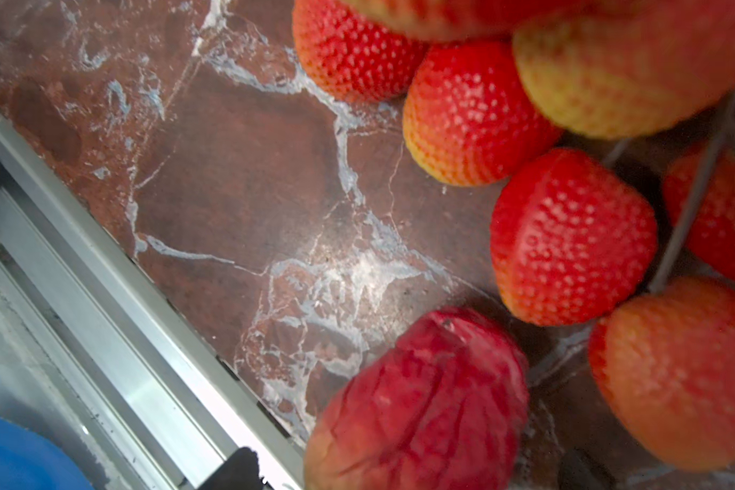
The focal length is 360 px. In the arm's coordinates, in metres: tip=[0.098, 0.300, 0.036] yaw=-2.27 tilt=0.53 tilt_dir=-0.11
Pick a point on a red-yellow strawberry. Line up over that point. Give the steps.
Red-yellow strawberry: pixel (474, 120)
Going straight down, the gripper lands at: (401, 464)
Offset right in the image ≈ 0.020 m
Offset up in the image ≈ 0.079 m
Image right, in the arm's axes = (cos(yaw), sin(yaw)) = (cos(-2.27), sin(-2.27)) = (-0.644, -0.765)
Image up, in the arm's axes = (-sin(yaw), cos(yaw)) = (0.765, -0.644)
Move = offset right × image right + offset up × image up = 0.020 × (-0.644, -0.765) + 0.079 × (0.765, -0.644) = (0.048, -0.066) m
Goal = tip + move = (0.098, 0.300) + (0.048, -0.066) = (0.146, 0.234) m
Length of the move = √(0.048² + (-0.066)²) = 0.082 m
Lined up to begin with (within 0.02 m)? 0.082 ≥ 0.02, so no
